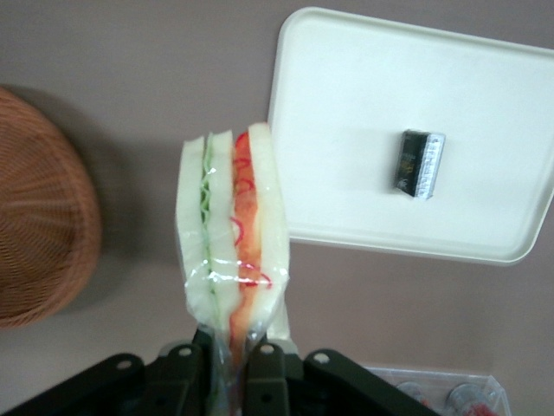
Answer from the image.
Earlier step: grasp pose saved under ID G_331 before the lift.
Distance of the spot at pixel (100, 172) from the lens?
41 cm.

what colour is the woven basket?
Orange-brown

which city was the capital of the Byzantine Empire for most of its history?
Constantinople

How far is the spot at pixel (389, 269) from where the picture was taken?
46 cm.

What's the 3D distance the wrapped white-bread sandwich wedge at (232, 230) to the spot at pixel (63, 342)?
47 cm.

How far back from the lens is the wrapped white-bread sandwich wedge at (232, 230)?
14 cm.

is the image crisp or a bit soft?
A bit soft, slightly blurry

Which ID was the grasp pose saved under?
The grasp pose was saved under G_331.

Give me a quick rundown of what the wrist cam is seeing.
A black gripper at the bottom is holding a wrapped sandwich over a grey-brown surface. A white tray on the right has a small dark and silver block on it, and a brown woven basket is partly visible on the left. A clear plastic container with something red in it is cut off at the bottom right.

